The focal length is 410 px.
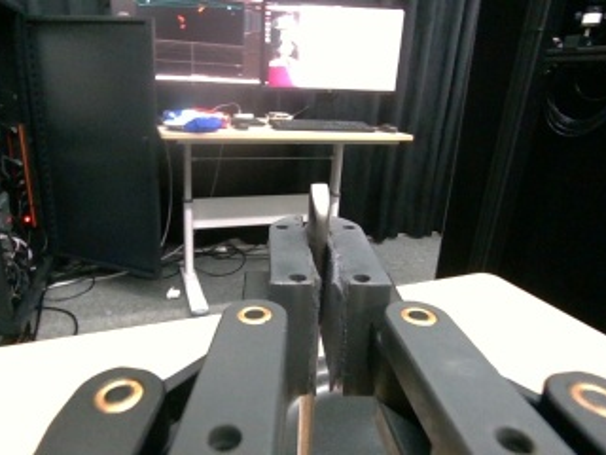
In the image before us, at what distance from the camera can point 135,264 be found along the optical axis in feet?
5.48

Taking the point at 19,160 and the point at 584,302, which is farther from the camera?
the point at 19,160

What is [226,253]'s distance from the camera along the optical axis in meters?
2.19

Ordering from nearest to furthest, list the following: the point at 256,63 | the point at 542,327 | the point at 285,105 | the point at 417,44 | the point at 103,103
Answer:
the point at 542,327 < the point at 103,103 < the point at 256,63 < the point at 285,105 < the point at 417,44

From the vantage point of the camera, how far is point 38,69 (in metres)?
1.51

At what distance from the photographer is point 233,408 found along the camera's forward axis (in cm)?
5.0

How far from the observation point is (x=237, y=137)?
1383 millimetres

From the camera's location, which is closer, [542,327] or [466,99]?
[542,327]

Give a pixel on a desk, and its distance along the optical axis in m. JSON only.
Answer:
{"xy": [286, 135], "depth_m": 1.501}

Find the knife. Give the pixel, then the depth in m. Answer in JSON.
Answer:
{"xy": [320, 217], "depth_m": 0.099}

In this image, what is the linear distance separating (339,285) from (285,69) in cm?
181.1

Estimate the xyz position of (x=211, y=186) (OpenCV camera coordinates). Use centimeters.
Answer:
(-45.3, -19.9, 198.7)

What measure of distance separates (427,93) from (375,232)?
0.85 m

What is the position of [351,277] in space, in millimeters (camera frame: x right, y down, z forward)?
(9, 10, 82)

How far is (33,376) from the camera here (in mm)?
407

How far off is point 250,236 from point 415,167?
107.3cm

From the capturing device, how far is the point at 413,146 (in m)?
2.47

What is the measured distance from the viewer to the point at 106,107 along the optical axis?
147.1 centimetres

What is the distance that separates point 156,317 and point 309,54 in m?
1.26
